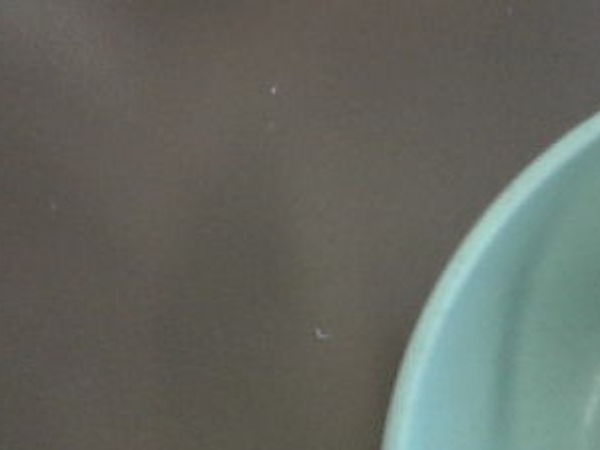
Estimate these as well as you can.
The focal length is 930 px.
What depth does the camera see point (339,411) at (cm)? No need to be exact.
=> 18
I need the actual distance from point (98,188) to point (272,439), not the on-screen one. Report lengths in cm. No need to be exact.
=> 6
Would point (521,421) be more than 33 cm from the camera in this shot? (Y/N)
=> N
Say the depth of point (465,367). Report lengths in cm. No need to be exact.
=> 14
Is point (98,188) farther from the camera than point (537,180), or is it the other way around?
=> point (98,188)
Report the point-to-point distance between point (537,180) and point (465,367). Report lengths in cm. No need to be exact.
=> 3
